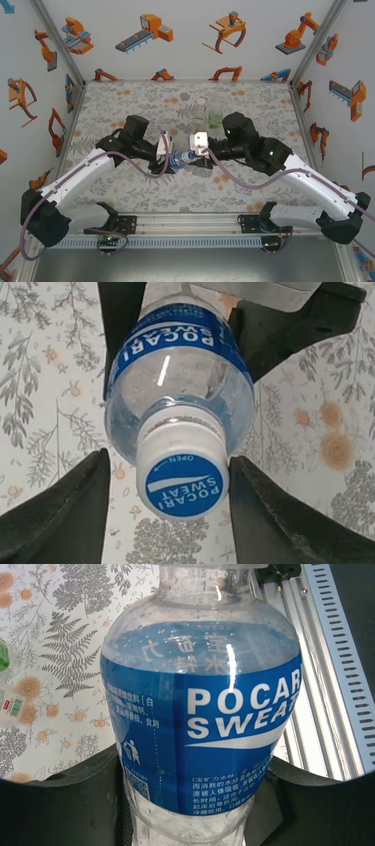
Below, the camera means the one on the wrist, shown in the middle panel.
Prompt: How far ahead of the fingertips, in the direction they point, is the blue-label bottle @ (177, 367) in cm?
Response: Roughly 4.2 cm

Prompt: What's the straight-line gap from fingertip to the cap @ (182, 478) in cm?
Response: Roughly 0.9 cm

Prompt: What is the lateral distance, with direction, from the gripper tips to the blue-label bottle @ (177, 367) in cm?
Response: 0.3 cm to the right

